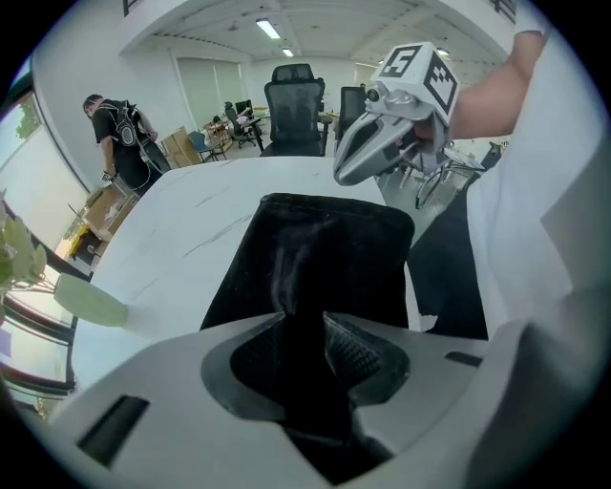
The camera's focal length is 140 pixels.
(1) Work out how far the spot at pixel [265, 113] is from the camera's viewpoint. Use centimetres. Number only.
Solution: 354.5
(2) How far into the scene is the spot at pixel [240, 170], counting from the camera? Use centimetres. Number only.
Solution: 34.0
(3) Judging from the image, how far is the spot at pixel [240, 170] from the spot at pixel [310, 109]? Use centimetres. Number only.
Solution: 116.0
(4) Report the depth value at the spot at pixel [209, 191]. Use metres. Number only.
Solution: 0.292
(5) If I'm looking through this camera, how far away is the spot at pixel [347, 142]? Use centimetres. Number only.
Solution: 16.5
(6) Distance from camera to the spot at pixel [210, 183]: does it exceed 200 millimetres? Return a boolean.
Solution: true
